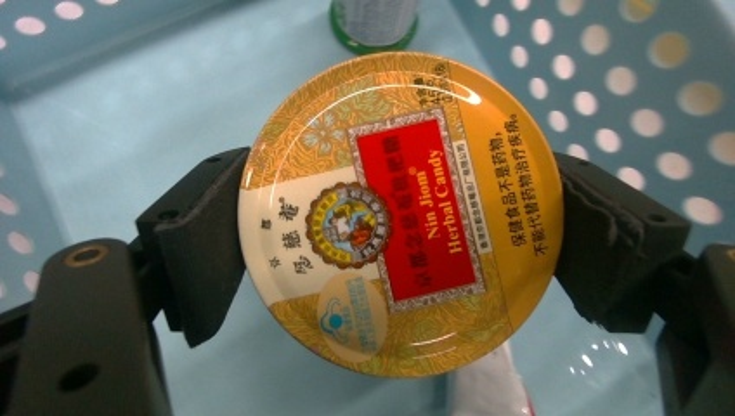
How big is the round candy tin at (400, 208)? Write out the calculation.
True size: about 6.4 cm
Opposite edges: (400, 52), (400, 375)
Size in pixels = 375 - 52 = 323 px
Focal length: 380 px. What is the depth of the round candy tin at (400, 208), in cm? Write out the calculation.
Distance from the camera = focal length * true size / size in pixels = 380 * 6.4 / 323 = 7.5 cm
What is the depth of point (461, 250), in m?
0.07
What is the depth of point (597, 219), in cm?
6.7
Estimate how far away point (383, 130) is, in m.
0.07
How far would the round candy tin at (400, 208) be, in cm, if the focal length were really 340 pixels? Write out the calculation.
Distance from the camera = focal length * true size / size in pixels = 340 * 6.4 / 323 = 6.7 cm
